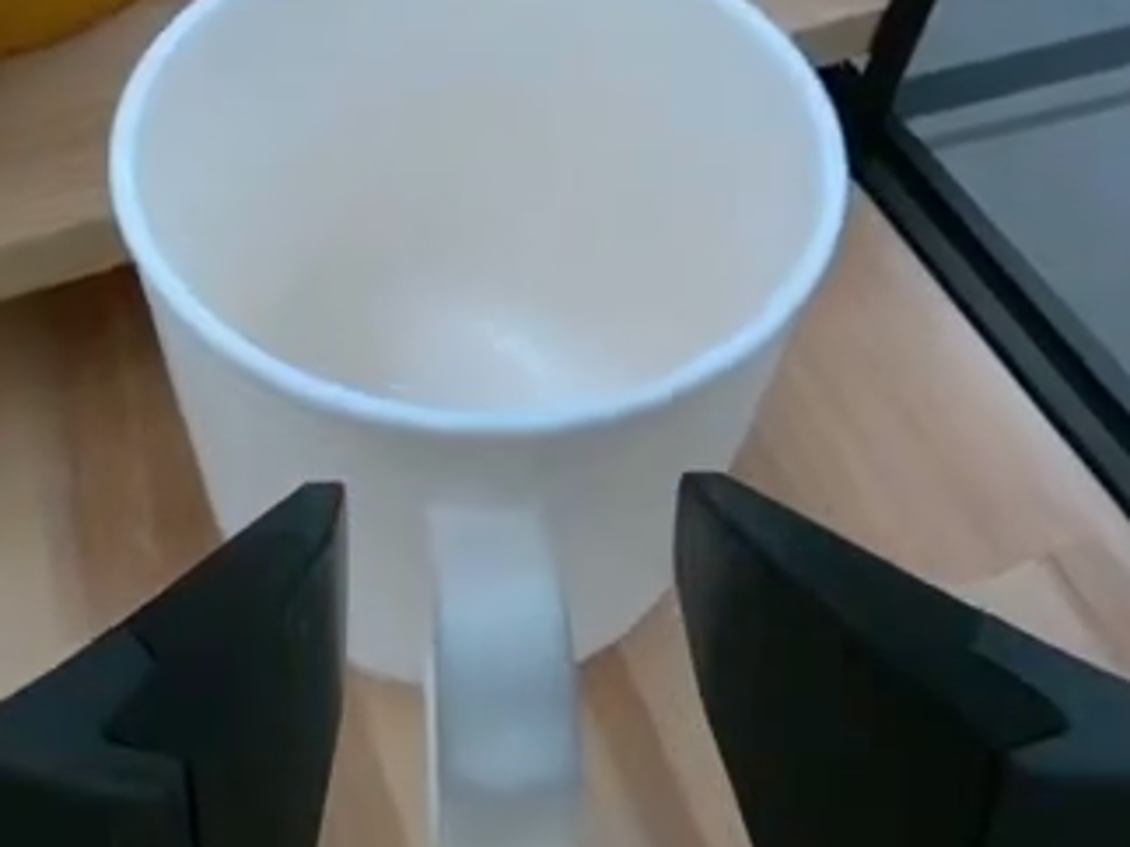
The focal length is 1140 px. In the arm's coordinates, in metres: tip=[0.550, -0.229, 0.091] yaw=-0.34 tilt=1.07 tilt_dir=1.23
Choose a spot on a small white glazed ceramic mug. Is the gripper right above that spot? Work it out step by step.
Small white glazed ceramic mug: pixel (477, 288)
Where the gripper would land: (470, 823)
Error right in the image: about 0.002 m
Error up in the image: about 0.067 m
Image right, in the arm's axes = (cos(yaw), sin(yaw)) = (cos(-0.34), sin(-0.34)) = (0.943, -0.333)
Image up, in the arm's axes = (-sin(yaw), cos(yaw)) = (0.333, 0.943)
Move = error right * image right + error up * image up = 0.002 * (0.943, -0.333) + 0.067 * (0.333, 0.943) = (0.024, 0.063) m
Target = tip + move = (0.550, -0.229) + (0.024, 0.063) = (0.574, -0.166) m
Length of the move = sqrt(0.024^2 + 0.063^2) = 0.067 m
Lined up (within 0.02 m)? 0.067 >= 0.02, so no
